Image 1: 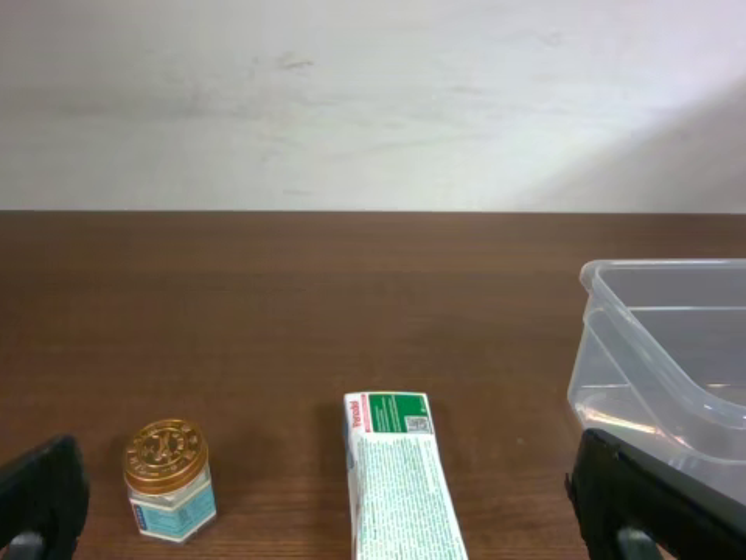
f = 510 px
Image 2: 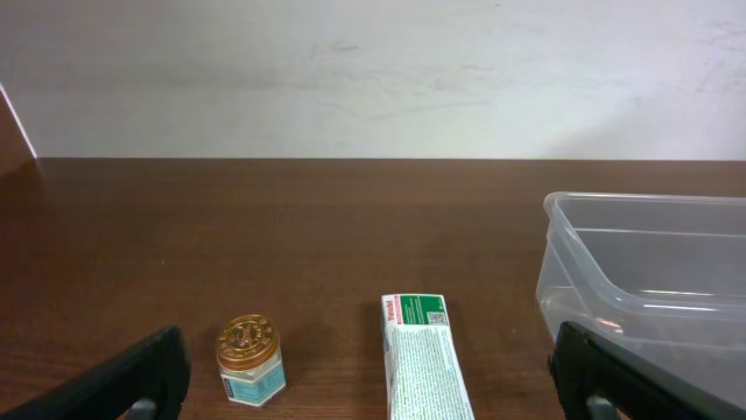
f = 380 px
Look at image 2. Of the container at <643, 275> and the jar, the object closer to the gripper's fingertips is the jar.
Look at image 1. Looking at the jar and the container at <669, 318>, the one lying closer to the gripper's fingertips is the jar.
